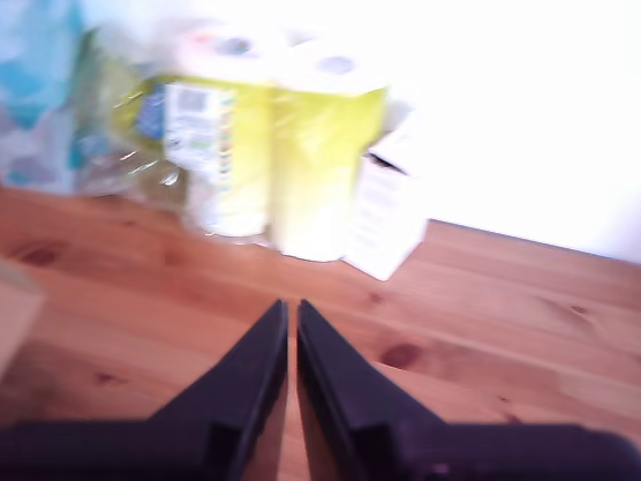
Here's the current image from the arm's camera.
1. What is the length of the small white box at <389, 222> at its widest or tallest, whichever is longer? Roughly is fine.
17 centimetres
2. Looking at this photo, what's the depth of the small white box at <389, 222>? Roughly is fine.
53 centimetres
